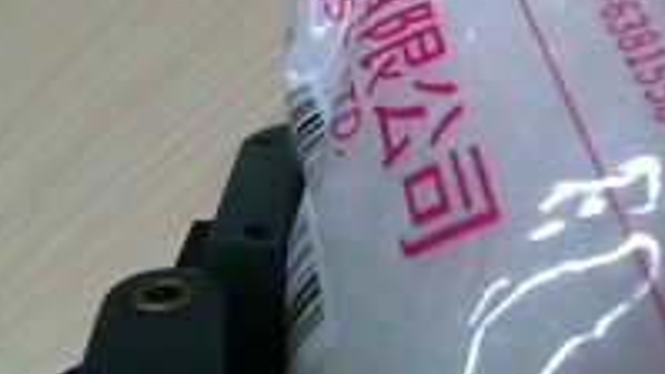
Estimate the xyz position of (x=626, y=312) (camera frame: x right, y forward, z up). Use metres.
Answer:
(0.026, 0.064, -0.011)

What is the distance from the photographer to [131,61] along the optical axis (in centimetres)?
25.4

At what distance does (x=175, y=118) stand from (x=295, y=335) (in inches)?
6.56

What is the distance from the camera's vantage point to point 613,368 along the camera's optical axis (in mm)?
62

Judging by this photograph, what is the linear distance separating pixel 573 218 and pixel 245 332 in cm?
3.8

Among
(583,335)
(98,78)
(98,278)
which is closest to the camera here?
(583,335)

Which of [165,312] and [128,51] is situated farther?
[128,51]

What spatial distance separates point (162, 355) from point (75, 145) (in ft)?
0.610

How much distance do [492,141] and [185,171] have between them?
0.154 meters

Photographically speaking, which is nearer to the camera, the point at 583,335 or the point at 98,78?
the point at 583,335

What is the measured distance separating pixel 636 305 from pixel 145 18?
0.768 feet

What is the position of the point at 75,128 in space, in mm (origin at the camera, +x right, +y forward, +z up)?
(-84, 242, 19)

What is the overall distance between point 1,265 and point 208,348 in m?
0.173

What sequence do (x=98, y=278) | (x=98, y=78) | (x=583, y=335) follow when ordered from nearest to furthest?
(x=583, y=335), (x=98, y=278), (x=98, y=78)

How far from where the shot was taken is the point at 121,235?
8.38 inches

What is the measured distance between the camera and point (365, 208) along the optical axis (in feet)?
0.262

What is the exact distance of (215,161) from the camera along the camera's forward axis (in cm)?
21.9

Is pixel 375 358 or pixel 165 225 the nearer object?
pixel 375 358

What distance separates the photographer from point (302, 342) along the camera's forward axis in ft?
0.253

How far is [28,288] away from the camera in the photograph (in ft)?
0.689

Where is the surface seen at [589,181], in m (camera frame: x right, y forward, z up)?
(0.026, 0.073, 0.001)

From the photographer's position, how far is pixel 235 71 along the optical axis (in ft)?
0.783

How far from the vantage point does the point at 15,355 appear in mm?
199
